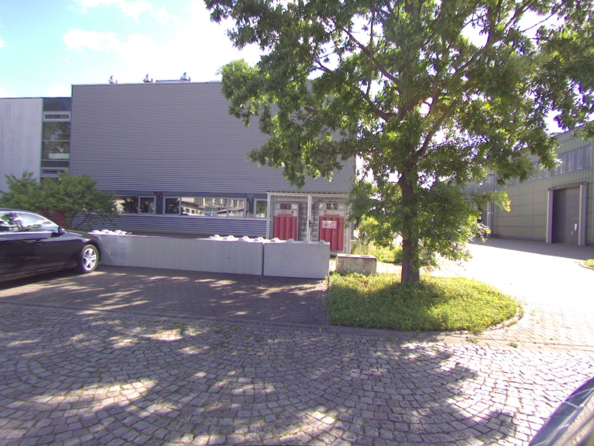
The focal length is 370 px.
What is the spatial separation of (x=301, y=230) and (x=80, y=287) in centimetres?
896

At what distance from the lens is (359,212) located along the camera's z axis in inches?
310

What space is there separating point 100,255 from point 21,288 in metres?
2.26

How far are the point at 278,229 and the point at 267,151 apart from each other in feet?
16.3

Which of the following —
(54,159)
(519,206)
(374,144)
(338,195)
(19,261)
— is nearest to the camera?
(19,261)

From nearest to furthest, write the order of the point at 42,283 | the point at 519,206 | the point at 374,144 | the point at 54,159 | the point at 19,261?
the point at 19,261 → the point at 42,283 → the point at 374,144 → the point at 54,159 → the point at 519,206

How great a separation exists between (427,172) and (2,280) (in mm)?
8448

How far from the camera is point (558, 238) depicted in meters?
36.7

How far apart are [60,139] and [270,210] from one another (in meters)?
18.2

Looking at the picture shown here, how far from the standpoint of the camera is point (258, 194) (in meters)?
20.1

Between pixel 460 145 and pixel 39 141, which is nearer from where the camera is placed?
pixel 460 145

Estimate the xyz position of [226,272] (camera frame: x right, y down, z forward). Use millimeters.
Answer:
(-1760, 1185, 9081)

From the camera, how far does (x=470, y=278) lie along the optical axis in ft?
30.0

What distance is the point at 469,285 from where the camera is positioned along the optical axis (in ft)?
25.5

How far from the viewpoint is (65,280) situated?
7.34 meters

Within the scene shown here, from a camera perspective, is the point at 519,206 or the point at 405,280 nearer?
the point at 405,280

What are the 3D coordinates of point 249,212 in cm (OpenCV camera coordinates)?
(-263, -59, 2033)

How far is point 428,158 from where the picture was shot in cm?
685

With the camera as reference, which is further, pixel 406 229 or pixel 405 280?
pixel 405 280

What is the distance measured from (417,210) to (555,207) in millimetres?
37364

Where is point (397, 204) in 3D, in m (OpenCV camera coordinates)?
(1.92, -0.35, 7.21)

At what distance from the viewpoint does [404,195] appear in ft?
24.3

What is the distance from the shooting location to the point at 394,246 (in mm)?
7668
